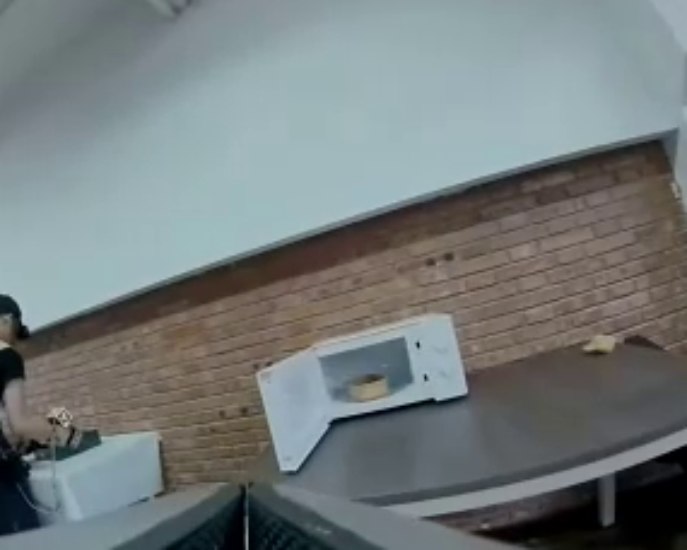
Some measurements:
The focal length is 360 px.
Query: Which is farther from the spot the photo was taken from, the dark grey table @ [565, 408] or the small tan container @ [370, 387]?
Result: The small tan container.
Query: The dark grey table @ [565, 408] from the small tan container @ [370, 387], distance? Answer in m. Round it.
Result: Approximately 0.6 meters.
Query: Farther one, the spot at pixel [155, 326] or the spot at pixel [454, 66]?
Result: The spot at pixel [155, 326].
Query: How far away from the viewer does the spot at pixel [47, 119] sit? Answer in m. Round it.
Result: Approximately 1.5 meters.
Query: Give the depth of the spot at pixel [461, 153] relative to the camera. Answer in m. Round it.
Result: Approximately 1.3 meters.
